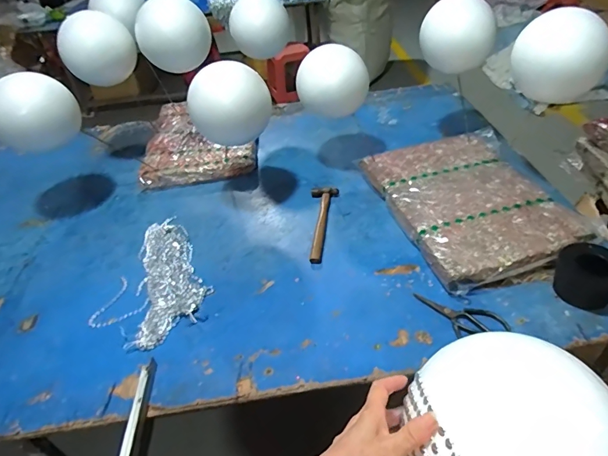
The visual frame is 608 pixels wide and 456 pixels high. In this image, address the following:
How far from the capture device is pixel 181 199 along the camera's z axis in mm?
1246

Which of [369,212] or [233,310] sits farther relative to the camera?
[369,212]

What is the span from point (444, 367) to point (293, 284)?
0.538 meters

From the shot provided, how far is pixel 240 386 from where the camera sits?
73.7cm

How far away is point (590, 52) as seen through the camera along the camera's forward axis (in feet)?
2.756

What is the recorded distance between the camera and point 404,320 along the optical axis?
79.9 centimetres

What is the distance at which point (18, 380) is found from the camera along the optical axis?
32.33 inches

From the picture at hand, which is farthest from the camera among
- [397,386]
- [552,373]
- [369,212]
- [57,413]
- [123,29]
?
[123,29]

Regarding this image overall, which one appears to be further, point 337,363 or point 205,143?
point 205,143

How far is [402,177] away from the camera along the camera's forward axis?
109.4 cm

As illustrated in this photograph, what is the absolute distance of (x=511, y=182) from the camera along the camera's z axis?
1.026m

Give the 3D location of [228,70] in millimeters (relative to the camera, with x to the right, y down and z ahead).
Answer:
(-172, -362, 942)

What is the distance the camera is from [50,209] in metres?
1.293

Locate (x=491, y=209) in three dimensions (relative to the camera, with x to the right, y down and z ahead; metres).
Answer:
(0.441, -0.043, 0.944)

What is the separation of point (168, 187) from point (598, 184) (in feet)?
4.054

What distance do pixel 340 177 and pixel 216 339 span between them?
0.597m

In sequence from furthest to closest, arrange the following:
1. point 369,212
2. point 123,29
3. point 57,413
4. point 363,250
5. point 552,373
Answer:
point 123,29 > point 369,212 > point 363,250 > point 57,413 > point 552,373

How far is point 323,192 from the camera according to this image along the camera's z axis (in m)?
1.137

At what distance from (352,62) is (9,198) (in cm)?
117.4

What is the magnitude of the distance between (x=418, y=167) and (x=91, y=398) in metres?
0.919

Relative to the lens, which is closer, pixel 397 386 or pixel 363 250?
pixel 397 386

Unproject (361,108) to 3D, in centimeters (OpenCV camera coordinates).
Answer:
(22.0, -45.6, 154.1)

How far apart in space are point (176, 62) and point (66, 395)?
96.2 centimetres
